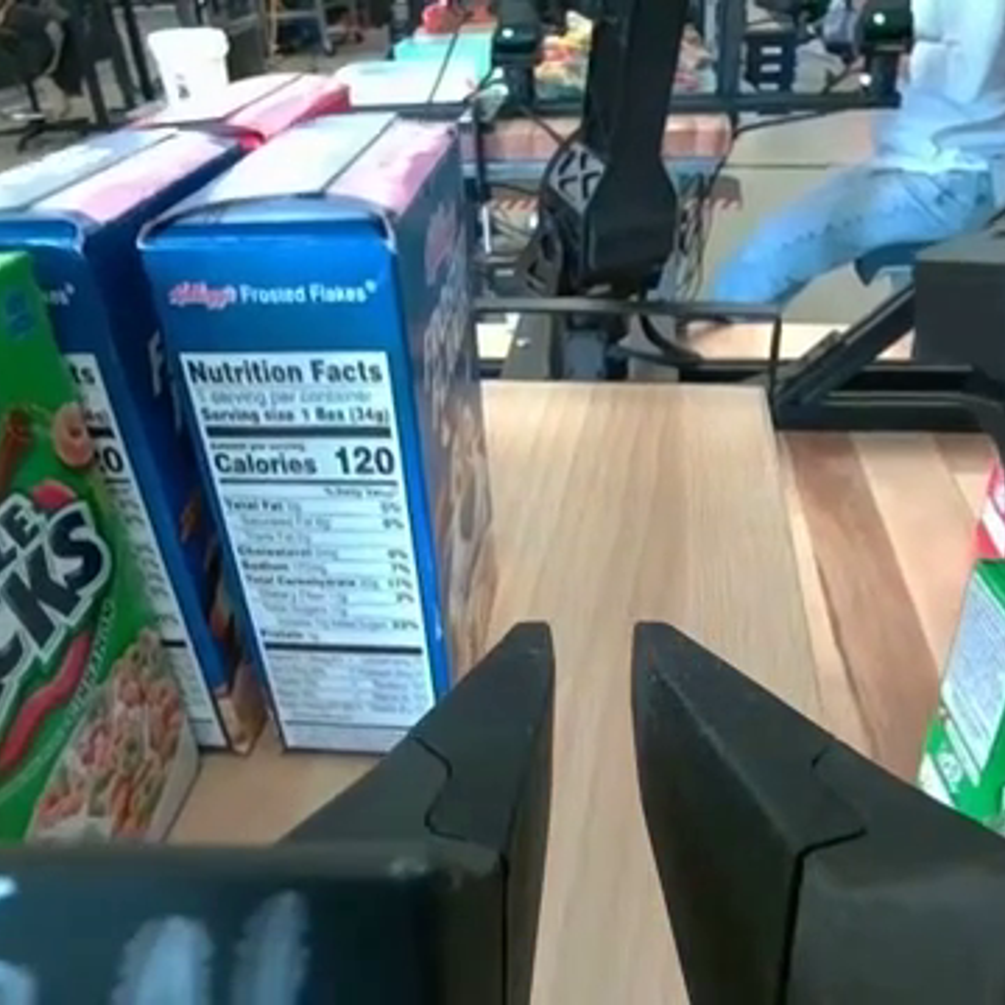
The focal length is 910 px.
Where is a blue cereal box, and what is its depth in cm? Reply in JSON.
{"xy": [305, 261], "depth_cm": 13.8}
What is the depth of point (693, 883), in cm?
8.1
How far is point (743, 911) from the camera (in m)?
0.07
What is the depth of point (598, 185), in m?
0.54
